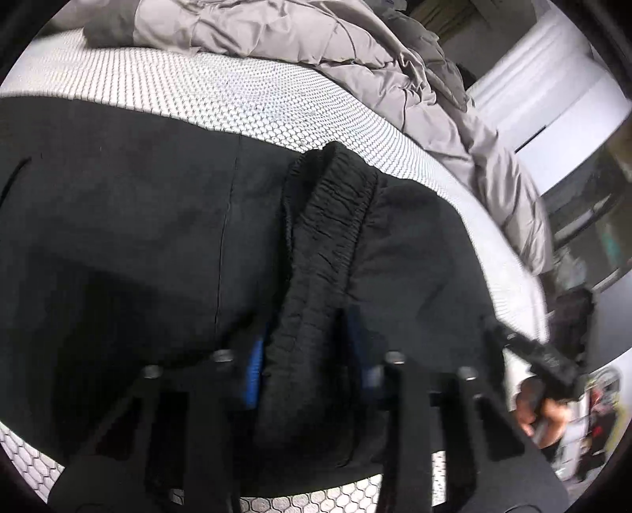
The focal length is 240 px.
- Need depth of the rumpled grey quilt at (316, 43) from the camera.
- 40.5 centimeters
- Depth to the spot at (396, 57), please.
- 48.9 centimeters
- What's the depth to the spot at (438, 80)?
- 51.8 centimeters
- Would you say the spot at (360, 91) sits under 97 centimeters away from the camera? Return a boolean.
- true
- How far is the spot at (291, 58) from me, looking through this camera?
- 38.1 centimeters
